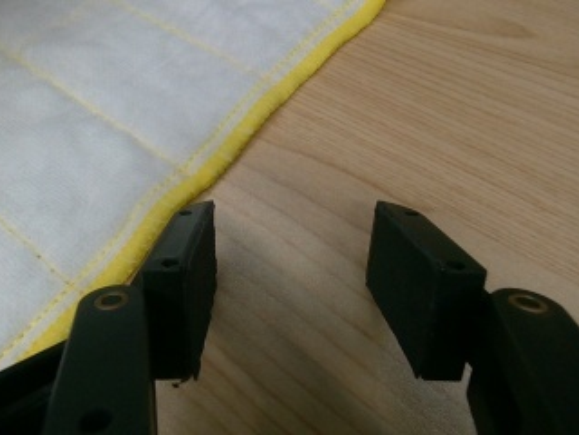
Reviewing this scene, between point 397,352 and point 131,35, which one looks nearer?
point 397,352

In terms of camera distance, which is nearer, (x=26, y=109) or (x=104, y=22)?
(x=26, y=109)

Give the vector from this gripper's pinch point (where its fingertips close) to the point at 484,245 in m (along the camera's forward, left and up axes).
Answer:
(0.007, -0.058, -0.002)

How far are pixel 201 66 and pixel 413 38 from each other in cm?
8.3

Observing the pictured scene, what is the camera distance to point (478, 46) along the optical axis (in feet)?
0.517

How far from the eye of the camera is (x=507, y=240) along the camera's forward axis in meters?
0.121

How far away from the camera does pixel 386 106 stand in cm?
14.2

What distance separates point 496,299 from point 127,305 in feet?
0.200

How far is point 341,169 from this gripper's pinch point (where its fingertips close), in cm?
3.2

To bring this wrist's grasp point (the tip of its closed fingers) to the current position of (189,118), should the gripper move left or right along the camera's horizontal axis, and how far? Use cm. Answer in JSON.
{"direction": "left", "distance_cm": 3.3}

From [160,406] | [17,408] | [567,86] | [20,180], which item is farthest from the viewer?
[567,86]

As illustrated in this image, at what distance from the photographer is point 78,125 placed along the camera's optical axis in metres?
0.129

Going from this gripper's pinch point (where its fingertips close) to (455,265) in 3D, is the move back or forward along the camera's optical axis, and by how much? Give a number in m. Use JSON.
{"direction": "back", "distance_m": 0.042}

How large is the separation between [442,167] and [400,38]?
0.060 metres

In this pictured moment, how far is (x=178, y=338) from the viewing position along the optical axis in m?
0.070

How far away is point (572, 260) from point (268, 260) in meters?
0.087

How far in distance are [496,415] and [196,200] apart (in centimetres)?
9.1

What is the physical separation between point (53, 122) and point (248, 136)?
6.9 cm

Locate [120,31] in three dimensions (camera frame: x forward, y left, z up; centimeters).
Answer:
(15.2, 6.8, 7.5)

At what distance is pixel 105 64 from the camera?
14.3 cm

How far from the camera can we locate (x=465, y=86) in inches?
5.82

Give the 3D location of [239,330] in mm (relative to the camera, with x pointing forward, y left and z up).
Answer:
(103, 13, -30)

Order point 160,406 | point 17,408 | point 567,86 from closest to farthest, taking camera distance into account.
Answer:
point 17,408, point 160,406, point 567,86

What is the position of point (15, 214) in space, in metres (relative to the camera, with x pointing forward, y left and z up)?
(0.113, 0.084, 0.001)

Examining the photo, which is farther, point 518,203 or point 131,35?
point 131,35

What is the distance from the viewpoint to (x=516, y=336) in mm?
59

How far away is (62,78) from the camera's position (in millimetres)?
139
